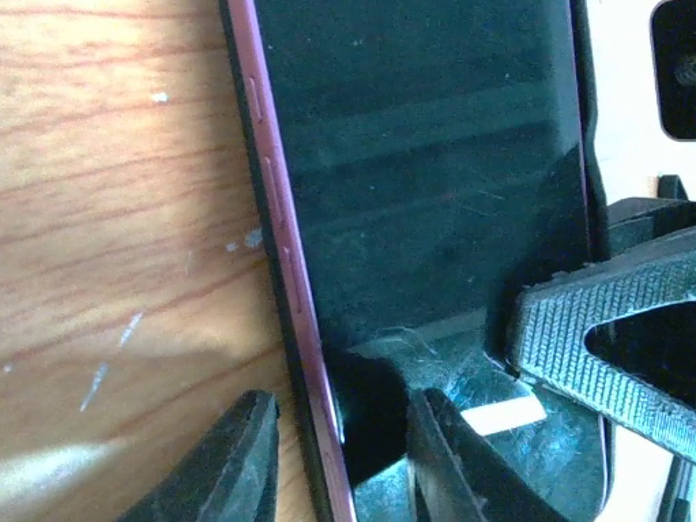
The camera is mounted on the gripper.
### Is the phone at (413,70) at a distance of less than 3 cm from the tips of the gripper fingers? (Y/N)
N

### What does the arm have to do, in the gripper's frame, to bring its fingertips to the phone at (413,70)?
right by 1.2 cm, then up by 5.7 cm, then forward by 2.6 cm

